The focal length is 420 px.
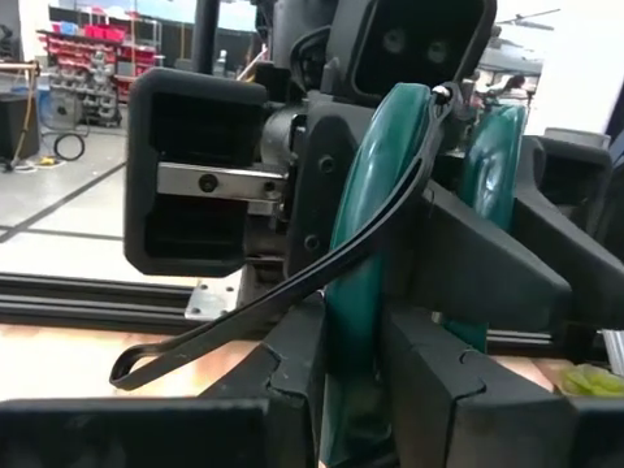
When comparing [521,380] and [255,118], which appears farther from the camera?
[255,118]

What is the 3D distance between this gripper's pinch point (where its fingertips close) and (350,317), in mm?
15

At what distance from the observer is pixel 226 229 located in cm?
14.6

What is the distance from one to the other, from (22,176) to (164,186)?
3.897 m

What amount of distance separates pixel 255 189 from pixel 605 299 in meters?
0.099

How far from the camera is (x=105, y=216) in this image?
9.267 feet

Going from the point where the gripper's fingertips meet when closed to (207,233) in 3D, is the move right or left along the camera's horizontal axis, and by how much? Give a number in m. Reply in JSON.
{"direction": "left", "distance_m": 0.046}

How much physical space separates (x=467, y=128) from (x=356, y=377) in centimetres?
8.0

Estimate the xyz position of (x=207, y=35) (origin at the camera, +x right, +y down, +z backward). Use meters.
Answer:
(-0.213, -0.403, -0.856)

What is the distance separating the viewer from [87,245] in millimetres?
2399

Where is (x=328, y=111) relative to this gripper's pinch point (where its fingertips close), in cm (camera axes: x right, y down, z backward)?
(-0.6, -5.5, -1.1)

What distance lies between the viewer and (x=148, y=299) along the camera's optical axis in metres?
0.471

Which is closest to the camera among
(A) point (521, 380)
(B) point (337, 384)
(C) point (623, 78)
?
(A) point (521, 380)

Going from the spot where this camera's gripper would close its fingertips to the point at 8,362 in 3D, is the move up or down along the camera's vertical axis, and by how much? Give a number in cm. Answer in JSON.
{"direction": "down", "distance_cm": 9.2}

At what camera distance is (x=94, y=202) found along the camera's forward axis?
3.010 meters

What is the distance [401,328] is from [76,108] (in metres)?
5.192

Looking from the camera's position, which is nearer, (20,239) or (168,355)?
(168,355)

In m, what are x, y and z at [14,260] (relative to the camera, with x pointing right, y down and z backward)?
(-0.363, 0.033, -0.510)

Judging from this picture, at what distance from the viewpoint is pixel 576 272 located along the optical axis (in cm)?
10.1

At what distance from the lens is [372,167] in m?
0.099

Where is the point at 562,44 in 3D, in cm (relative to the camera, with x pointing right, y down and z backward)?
(203.2, -153.7, -339.3)

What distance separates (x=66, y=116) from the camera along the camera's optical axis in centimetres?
443.9

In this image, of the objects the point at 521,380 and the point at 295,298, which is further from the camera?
the point at 295,298

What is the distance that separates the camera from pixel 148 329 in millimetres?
427

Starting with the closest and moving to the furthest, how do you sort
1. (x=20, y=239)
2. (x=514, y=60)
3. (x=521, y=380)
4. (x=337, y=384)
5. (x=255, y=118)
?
1. (x=521, y=380)
2. (x=337, y=384)
3. (x=255, y=118)
4. (x=20, y=239)
5. (x=514, y=60)

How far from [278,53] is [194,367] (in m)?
0.292

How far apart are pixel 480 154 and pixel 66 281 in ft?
1.599
